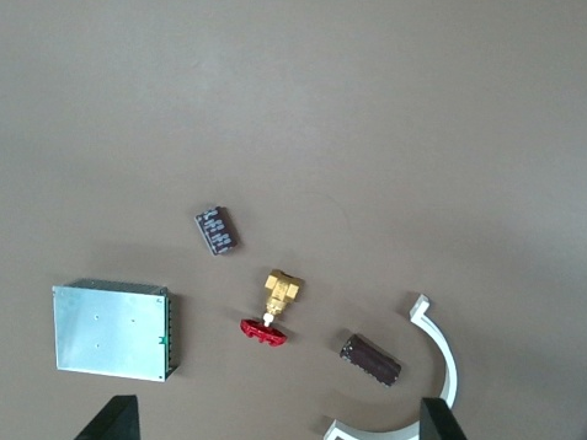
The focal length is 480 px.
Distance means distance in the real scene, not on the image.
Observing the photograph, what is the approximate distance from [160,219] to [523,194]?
386mm

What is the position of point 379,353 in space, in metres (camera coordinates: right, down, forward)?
(0.092, 0.142, 0.499)

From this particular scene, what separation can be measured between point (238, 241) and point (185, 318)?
112 millimetres

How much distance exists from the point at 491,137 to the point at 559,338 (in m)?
0.224

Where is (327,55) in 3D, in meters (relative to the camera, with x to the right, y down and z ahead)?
(0.035, -0.165, 0.488)

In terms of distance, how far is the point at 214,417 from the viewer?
55.5 cm

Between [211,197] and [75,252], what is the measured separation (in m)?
0.177

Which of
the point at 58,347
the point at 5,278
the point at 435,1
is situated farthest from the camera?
the point at 5,278

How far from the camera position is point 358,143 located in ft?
1.620

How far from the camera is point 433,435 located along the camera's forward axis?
0.421ft

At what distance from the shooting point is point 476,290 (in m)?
0.492

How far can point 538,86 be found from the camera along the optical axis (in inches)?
18.15

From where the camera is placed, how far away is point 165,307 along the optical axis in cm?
50.9

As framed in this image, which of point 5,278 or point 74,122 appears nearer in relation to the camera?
point 74,122

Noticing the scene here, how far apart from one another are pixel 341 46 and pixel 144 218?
11.04 inches

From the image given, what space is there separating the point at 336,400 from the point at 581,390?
0.263 m

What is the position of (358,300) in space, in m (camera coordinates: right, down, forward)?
(0.071, 0.088, 0.513)

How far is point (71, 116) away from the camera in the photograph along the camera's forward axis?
537 millimetres

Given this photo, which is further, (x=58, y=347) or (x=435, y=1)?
(x=58, y=347)

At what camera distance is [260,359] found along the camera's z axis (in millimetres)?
538

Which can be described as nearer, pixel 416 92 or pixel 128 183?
pixel 416 92

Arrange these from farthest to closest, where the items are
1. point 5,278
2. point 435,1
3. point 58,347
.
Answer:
1. point 5,278
2. point 58,347
3. point 435,1

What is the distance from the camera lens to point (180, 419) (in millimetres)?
562
